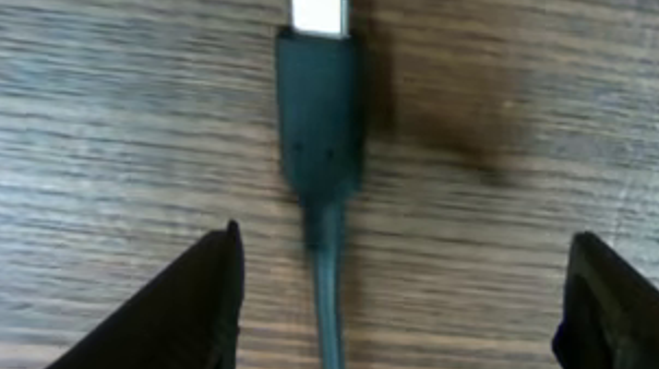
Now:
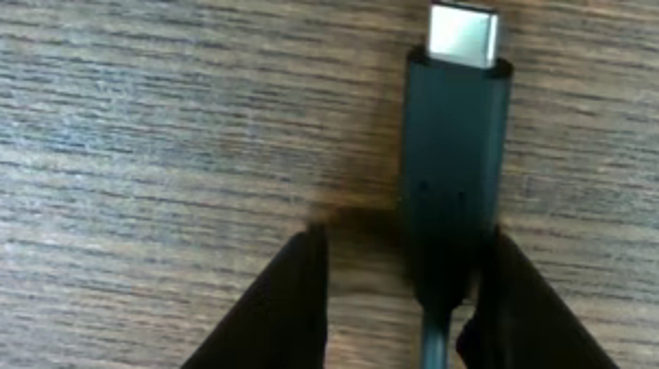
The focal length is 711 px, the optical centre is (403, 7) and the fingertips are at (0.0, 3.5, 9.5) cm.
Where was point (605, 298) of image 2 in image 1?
[514, 224]
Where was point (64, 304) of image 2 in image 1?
[20, 244]
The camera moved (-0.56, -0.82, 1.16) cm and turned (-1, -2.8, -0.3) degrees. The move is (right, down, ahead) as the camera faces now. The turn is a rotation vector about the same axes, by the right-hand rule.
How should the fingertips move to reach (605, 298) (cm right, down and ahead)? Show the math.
In image 1: (514, 224)
Lens distortion: small
Without the rotation = (514, 224) rotated by (1, 2.8, 0.3) degrees = (548, 213)
Disparity in y = 213 - 298 = -85 px
Pixels from centre = 213 - 7 = 206 px
Depth = (focal length · move down - pixels from centre · move ahead) / disparity = (711 · (-0.82) - 206 · 1.16) / (-85) = (-583.02 - 238.96) / (-85) = -821.98 / (-85) = 9.7 cm
Right of the camera = (x - centre x) · depth / focal length = (605 - 403) · 9.7 / 711 = 2.8 cm
Down from the camera = (y - centre y) · depth / focal length = (298 - 7) · 9.7 / 711 = 4.0 cm
Offset = (right, down, depth) - fingertips = (2.8, 4.0, 9.7) - (0.0, 3.5, 9.5) = (2.8, 0.5, 0.2) cm
Between the fingers? maybe
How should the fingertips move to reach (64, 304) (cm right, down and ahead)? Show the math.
In image 1: (20, 244)
Lens distortion: small
Without the rotation = (20, 244) rotated by (1, 2.8, 0.3) degrees = (65, 223)
Disparity in y = 223 - 304 = -81 px
Pixels from centre = 223 - 7 = 216 px
Depth = (focal length · move down - pixels from centre · move ahead) / disparity = (711 · (-0.82) - 216 · 1.16) / (-81) = (-583.02 - 250.56) / (-81) = -833.58 / (-81) = 10.3 cm
Right of the camera = (x - centre x) · depth / focal length = (64 - 403) · 10.3 / 711 = -4.9 cm
Down from the camera = (y - centre y) · depth / focal length = (304 - 7) · 10.3 / 711 = 4.3 cm
Offset = (right, down, depth) - fingertips = (-4.9, 4.3, 10.3) - (0.0, 3.5, 9.5) = (-4.9, 0.8, 0.8) cm
Between the fingers? maybe
